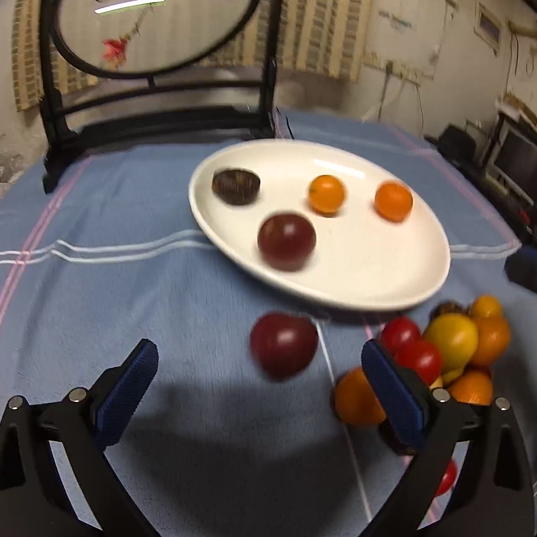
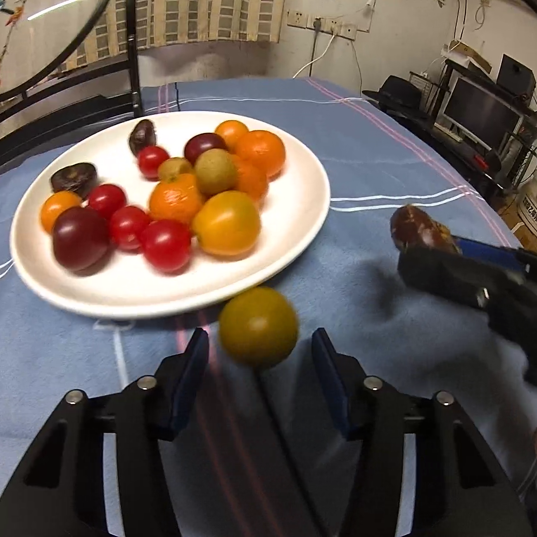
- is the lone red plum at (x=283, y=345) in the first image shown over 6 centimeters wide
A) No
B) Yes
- A
